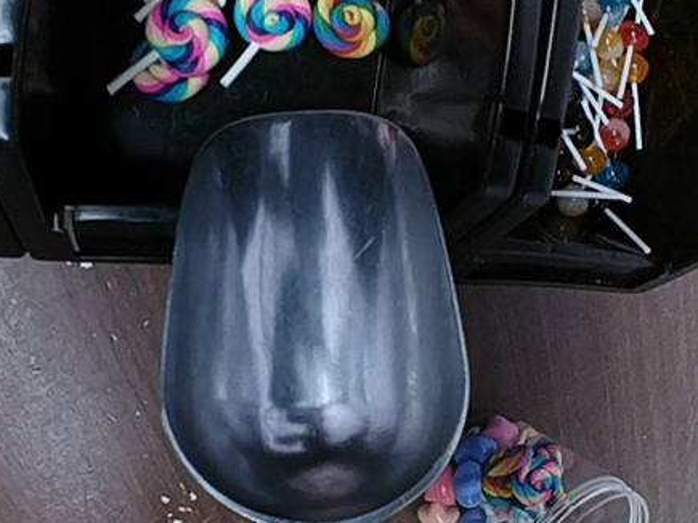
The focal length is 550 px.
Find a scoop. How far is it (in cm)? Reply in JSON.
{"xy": [318, 374], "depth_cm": 9.5}
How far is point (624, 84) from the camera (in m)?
0.20
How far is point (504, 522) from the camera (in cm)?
22.2
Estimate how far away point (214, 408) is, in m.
0.09
